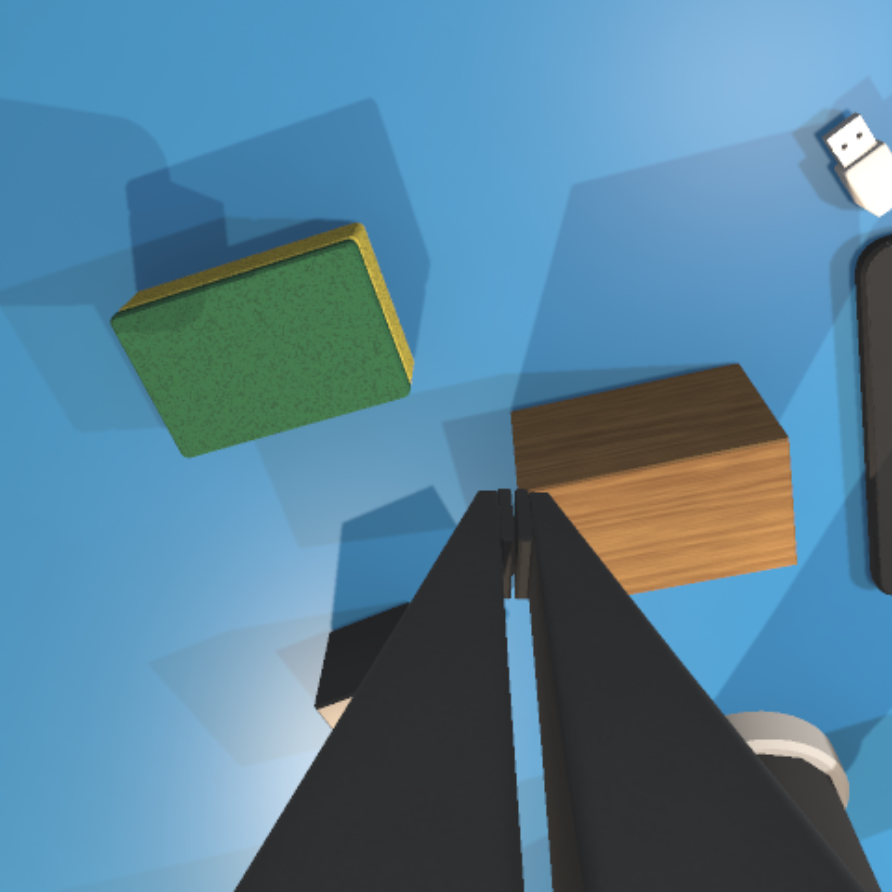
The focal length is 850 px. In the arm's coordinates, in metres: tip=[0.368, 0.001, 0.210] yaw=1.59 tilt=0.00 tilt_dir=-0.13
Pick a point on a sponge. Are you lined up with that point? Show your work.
Sponge: pixel (268, 342)
Spot straight below the gripper: (490, 243)
Error right in the picture ~ -0.075 m
Error up in the picture ~ -0.029 m
Picture right, in the arm's axes = (cos(yaw), sin(yaw)) = (cos(1.59), sin(1.59)) = (-0.019, 1.000)
Picture up, in the arm's axes = (-sin(yaw), cos(yaw)) = (-1.000, -0.019)
Move = error right * picture right + error up * picture up = -0.075 * (-0.019, 1.000) + (-0.029) * (-1.000, -0.019) = (0.030, -0.074) m
New position = tip + move = (0.368, 0.001) + (0.030, -0.074) = (0.398, -0.073) m
Length of the move = sqrt(0.030**2 + (-0.074)**2) = 0.080 m
Lined up (within 0.02 m)? 0.080 >= 0.02, so no
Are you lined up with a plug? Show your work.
Plug: pixel (866, 166)
Spot straight below the gripper: (490, 243)
Error right in the picture ~ 0.120 m
Error up in the picture ~ 0.032 m
Picture right, in the arm's axes = (cos(yaw), sin(yaw)) = (cos(1.59), sin(1.59)) = (-0.019, 1.000)
Picture up, in the arm's axes = (-sin(yaw), cos(yaw)) = (-1.000, -0.019)
Move = error right * picture right + error up * picture up = 0.120 * (-0.019, 1.000) + 0.032 * (-1.000, -0.019) = (-0.034, 0.119) m
New position = tip + move = (0.368, 0.001) + (-0.034, 0.119) = (0.334, 0.120) m
Length of the move = sqrt((-0.034)**2 + 0.119**2) = 0.124 m
Lined up (within 0.02 m)? 0.124 >= 0.02, so no
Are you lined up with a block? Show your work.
Block: pixel (666, 476)
Spot straight below the gripper: (490, 243)
Error right in the picture ~ 0.058 m
Error up in the picture ~ -0.057 m
Picture right, in the arm's axes = (cos(yaw), sin(yaw)) = (cos(1.59), sin(1.59)) = (-0.019, 1.000)
Picture up, in the arm's axes = (-sin(yaw), cos(yaw)) = (-1.000, -0.019)
Move = error right * picture right + error up * picture up = 0.058 * (-0.019, 1.000) + (-0.057) * (-1.000, -0.019) = (0.056, 0.059) m
New position = tip + move = (0.368, 0.001) + (0.056, 0.059) = (0.424, 0.060) m
Length of the move = sqrt(0.056**2 + 0.059**2) = 0.081 m
Lined up (within 0.02 m)? 0.081 >= 0.02, so no
